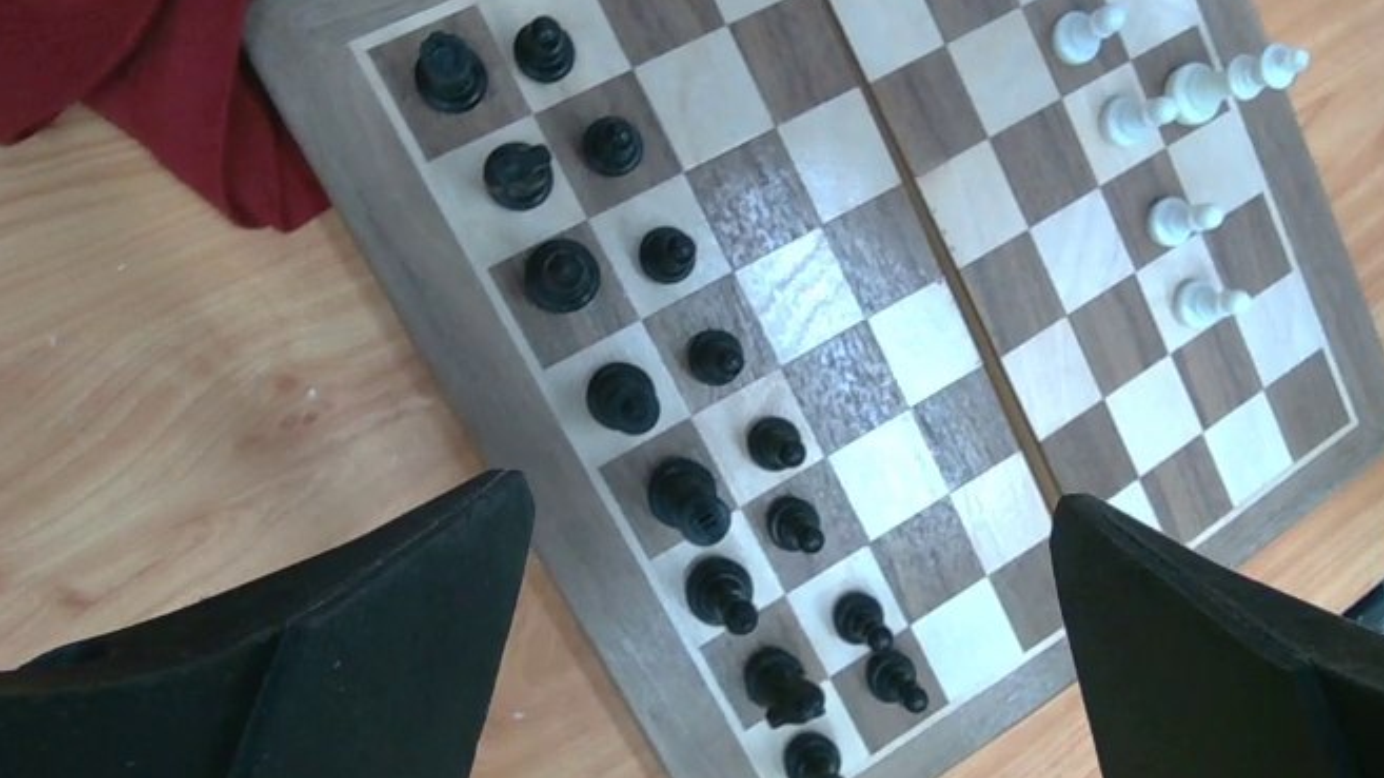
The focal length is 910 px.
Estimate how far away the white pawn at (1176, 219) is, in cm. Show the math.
Real size ≈ 2.1 cm
Edges: (1150, 231), (1212, 204)
Apparent size = sqrt((1212 - 1150)^2 + (231 - 204)^2) = 68 px
Distance = focal length * real size / apparent size = 910 * 2.1 / 68 = 28.1 cm
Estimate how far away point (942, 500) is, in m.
0.284
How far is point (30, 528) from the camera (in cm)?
23.7
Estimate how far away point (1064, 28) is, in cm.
27.9
